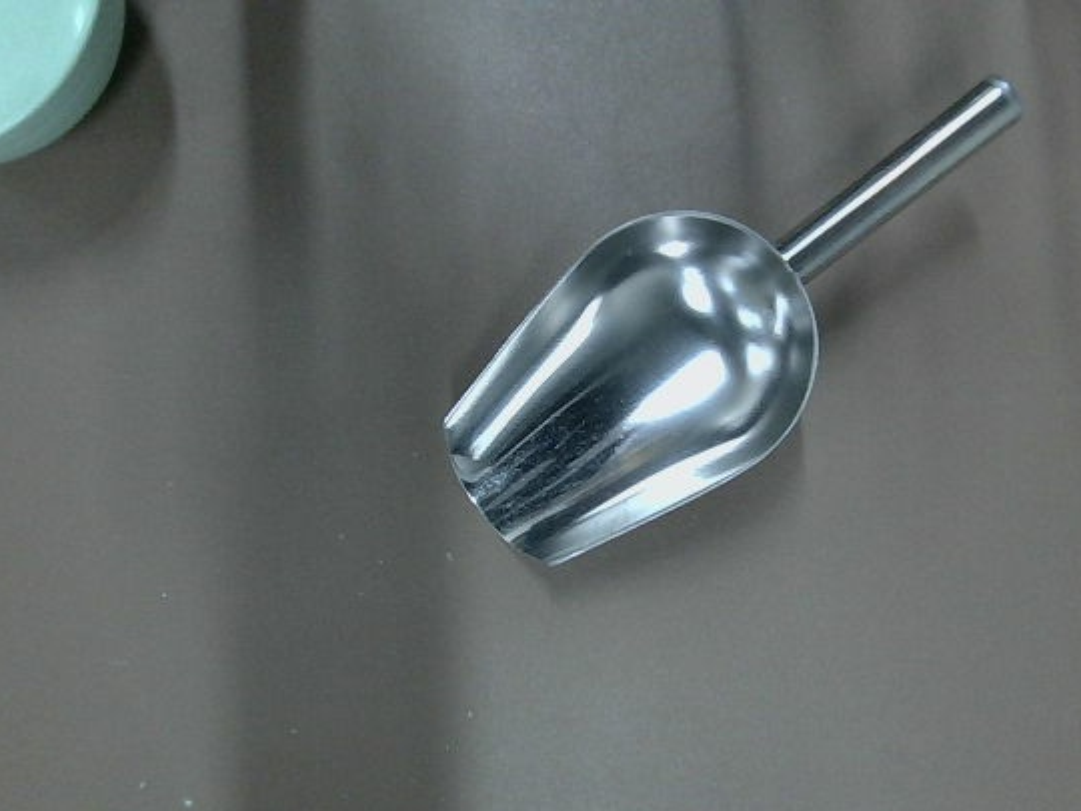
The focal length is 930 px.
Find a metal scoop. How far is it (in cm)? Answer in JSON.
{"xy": [639, 391], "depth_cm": 34.5}
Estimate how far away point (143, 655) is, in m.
0.369
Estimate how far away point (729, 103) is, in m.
0.370
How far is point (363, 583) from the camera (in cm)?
36.9
